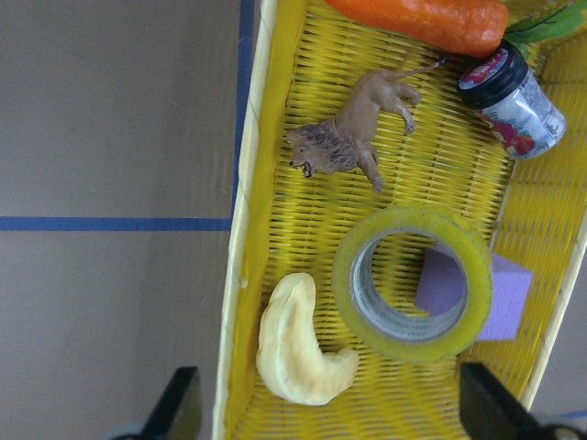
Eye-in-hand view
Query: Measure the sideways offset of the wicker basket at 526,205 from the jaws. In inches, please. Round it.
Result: 7 inches right.
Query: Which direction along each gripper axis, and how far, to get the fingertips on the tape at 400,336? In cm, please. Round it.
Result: 6 centimetres right / 3 centimetres down / 12 centimetres forward.
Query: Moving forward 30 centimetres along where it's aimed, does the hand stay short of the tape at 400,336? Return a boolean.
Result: False
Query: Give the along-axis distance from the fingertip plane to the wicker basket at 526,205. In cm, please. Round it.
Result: About 19 centimetres.
